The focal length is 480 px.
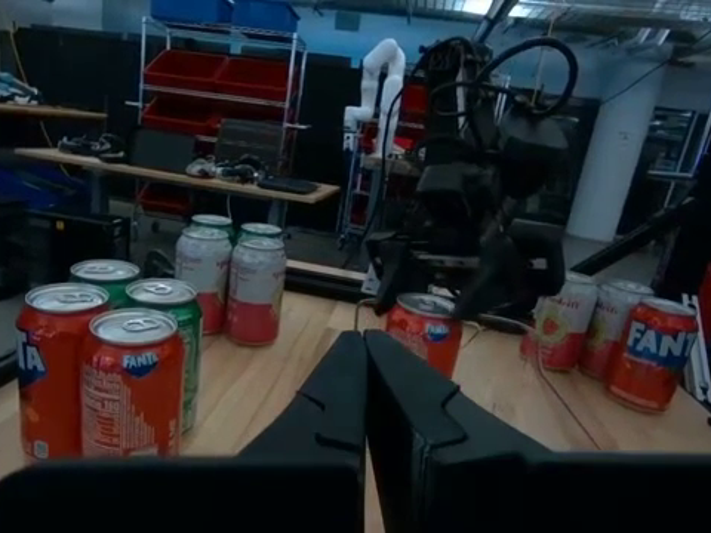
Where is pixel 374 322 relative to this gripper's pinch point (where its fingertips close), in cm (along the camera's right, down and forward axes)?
(2.5, 6.2, 60.0)

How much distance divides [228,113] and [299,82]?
1.940 ft

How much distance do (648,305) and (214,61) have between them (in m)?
3.71

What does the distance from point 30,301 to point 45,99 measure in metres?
4.34

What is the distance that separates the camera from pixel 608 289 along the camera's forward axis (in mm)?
623

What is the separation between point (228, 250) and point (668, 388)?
1.734ft

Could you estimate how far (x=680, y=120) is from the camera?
4588 millimetres

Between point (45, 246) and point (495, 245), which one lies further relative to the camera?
point (45, 246)

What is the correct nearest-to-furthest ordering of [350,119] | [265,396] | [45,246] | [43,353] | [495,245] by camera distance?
[43,353]
[495,245]
[265,396]
[45,246]
[350,119]

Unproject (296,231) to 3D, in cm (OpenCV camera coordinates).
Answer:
(-49.6, -29.0, 399.0)

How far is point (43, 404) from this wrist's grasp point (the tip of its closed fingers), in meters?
0.30

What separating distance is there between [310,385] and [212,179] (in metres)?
2.68

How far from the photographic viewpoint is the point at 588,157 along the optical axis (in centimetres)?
468.9

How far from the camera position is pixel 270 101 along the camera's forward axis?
349.8cm

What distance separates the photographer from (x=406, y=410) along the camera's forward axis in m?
0.07

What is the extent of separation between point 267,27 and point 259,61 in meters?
0.30

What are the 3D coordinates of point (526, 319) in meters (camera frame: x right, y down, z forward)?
(0.257, 0.080, 0.750)

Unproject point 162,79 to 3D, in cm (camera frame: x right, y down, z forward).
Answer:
(-148.5, -143.9, 356.3)

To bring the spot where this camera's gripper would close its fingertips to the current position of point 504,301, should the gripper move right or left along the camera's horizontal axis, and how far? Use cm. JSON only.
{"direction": "right", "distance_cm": 12.6}

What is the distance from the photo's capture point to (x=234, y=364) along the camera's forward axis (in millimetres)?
517

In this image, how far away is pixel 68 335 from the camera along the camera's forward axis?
0.981ft

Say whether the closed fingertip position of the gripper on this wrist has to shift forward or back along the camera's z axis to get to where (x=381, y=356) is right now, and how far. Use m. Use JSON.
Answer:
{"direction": "back", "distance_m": 0.020}

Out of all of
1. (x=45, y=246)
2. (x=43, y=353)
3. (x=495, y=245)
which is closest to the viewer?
(x=43, y=353)

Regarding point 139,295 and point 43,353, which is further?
point 139,295

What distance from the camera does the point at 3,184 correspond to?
10.112 ft

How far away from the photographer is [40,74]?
3.71 meters
